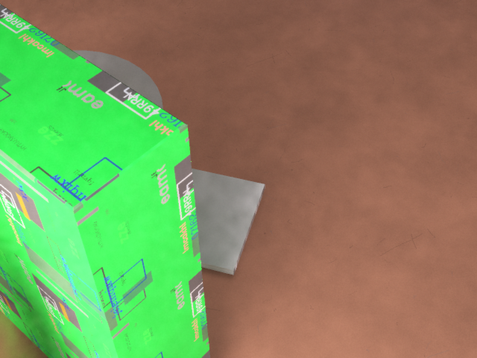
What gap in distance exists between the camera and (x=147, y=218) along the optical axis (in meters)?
0.29

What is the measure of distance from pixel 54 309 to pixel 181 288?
72mm

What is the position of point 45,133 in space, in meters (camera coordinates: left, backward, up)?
(0.075, -0.271, 0.017)

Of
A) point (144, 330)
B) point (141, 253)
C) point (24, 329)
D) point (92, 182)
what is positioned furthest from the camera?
point (24, 329)

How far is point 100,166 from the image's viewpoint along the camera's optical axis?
260 millimetres

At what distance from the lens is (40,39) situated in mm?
310

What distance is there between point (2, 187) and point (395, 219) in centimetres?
33.0

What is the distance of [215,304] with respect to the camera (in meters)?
0.49

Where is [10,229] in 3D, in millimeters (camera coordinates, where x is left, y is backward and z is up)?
(107, -328, -23)

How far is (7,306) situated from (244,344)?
0.16m

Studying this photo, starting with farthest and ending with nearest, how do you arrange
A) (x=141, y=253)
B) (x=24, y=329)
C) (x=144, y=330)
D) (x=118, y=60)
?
(x=118, y=60), (x=24, y=329), (x=144, y=330), (x=141, y=253)

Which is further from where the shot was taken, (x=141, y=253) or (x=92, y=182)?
(x=141, y=253)

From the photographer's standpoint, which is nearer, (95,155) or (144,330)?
(95,155)

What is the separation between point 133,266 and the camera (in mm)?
298

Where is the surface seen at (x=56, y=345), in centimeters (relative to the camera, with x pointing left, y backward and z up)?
(10.9, -42.2, -10.0)

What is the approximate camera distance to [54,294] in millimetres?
344

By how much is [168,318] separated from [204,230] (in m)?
0.18

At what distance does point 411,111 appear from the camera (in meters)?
0.62

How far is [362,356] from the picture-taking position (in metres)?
0.47

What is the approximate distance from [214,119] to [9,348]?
255 millimetres

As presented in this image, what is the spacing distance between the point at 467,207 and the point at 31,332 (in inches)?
13.12

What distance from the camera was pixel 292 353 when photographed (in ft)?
1.53
